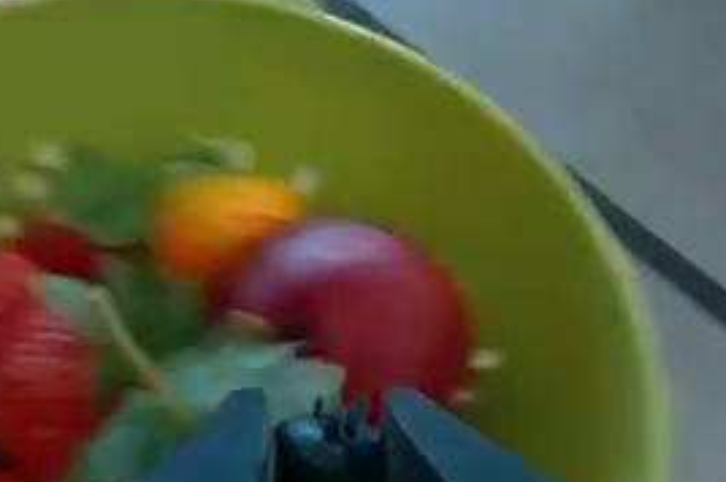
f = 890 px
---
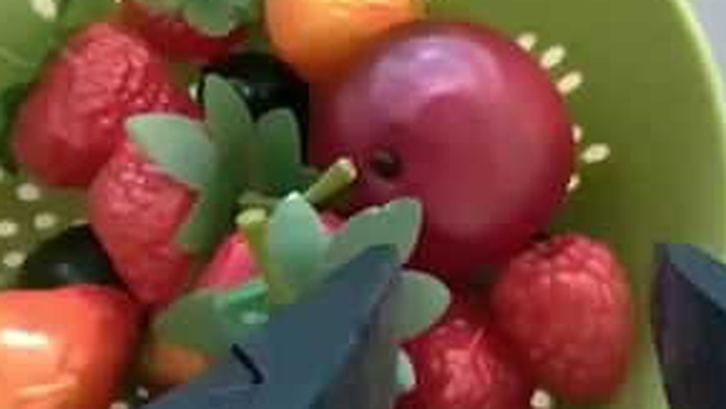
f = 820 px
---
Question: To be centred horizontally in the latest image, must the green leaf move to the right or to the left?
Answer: right

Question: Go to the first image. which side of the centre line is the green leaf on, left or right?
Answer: left

